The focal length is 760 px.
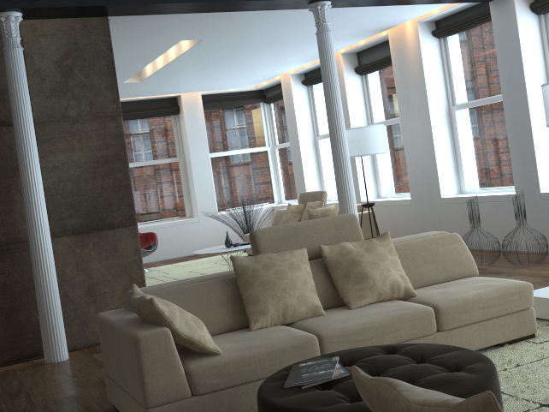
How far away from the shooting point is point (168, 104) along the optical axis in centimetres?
1433

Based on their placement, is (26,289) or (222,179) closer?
(26,289)

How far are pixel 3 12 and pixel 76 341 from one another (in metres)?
2.84

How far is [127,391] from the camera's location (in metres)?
4.12

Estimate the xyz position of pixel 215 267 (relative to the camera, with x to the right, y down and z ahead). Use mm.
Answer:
(-894, 924, 11459)

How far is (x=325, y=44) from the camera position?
7.41m

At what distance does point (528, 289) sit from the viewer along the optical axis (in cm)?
482

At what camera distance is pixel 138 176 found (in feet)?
46.4

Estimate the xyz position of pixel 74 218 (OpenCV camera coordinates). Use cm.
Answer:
(-175, 11, 668)

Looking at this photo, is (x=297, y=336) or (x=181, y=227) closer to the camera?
(x=297, y=336)

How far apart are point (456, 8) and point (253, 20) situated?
265cm

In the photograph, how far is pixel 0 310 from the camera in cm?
641

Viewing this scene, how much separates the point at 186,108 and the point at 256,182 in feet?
6.84

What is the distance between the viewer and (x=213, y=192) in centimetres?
1439

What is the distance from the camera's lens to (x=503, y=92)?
8606 millimetres

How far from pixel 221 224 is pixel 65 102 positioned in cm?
793

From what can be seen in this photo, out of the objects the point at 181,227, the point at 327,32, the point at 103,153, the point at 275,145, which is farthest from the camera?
the point at 275,145

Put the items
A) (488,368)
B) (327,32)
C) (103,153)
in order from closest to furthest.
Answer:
(488,368)
(103,153)
(327,32)

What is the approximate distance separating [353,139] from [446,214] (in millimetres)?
1608

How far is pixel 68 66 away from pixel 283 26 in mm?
3053

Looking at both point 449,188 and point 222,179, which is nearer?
point 449,188

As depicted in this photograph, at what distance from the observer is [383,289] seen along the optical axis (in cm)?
476

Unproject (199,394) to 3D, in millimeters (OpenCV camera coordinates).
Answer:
(-382, 961, 3917)
